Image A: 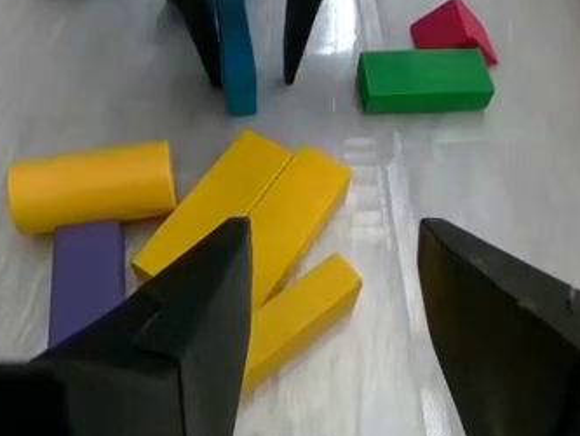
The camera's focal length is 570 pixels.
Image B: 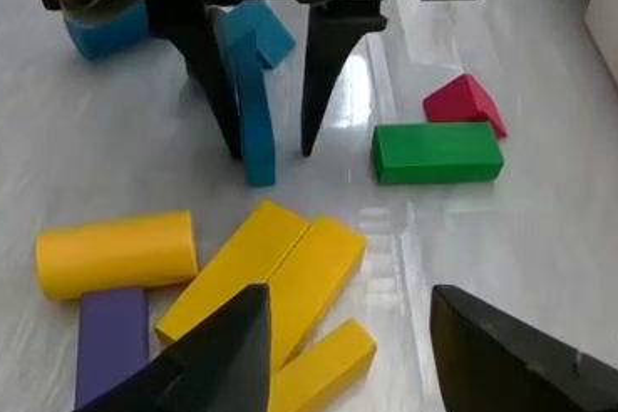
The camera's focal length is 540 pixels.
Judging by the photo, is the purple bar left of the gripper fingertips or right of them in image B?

left

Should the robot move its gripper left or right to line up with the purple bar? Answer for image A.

left

